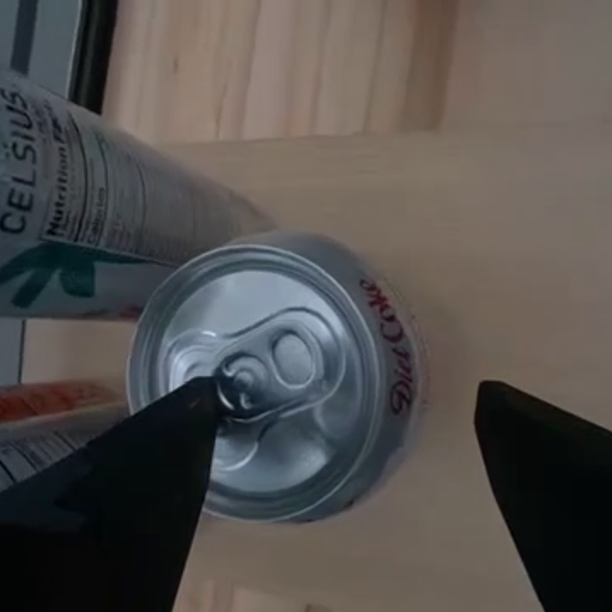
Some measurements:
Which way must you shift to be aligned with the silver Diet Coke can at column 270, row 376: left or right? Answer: left
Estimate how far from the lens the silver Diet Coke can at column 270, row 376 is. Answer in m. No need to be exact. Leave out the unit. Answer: 0.11
